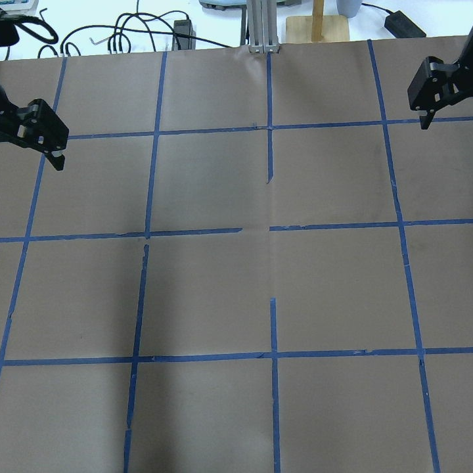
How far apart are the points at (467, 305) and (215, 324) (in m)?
0.44
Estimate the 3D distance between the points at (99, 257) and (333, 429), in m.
0.52
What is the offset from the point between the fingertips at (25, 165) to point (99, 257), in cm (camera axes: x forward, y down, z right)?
28.9, 13.2, -0.7
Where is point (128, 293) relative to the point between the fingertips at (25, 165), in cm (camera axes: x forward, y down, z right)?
25.5, 19.6, 5.8
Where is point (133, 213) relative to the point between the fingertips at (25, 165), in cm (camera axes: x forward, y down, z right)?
32.5, 4.7, 4.7
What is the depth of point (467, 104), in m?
0.98
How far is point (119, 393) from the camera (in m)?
0.77
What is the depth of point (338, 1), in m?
1.17
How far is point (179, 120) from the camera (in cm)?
99.9
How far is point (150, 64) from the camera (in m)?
1.08
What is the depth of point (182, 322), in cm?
81.9
